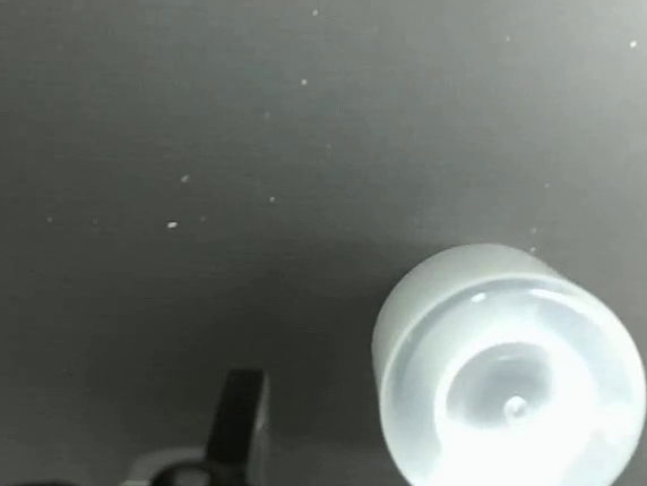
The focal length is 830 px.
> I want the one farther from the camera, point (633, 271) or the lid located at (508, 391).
point (633, 271)
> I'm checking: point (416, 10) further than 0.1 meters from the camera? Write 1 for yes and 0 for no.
1
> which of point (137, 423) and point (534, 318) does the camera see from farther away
point (137, 423)
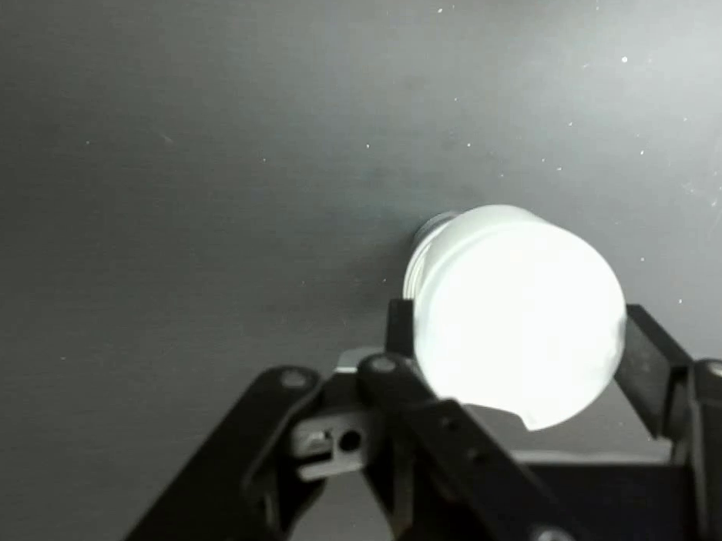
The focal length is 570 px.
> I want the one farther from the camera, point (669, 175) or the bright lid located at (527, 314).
point (669, 175)
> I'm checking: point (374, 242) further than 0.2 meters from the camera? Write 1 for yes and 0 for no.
1
